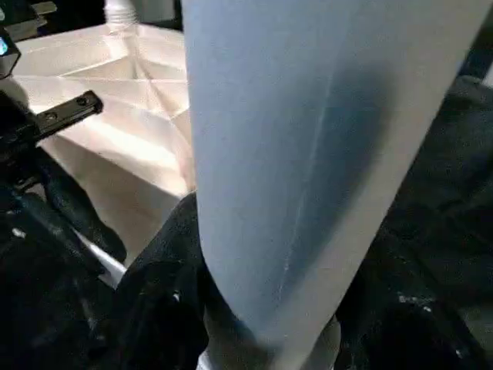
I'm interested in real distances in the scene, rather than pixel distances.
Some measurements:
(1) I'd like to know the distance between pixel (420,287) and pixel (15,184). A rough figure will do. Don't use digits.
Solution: nine inches
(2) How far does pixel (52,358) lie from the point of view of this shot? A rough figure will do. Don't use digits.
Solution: five inches
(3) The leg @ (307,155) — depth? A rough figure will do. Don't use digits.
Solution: two inches
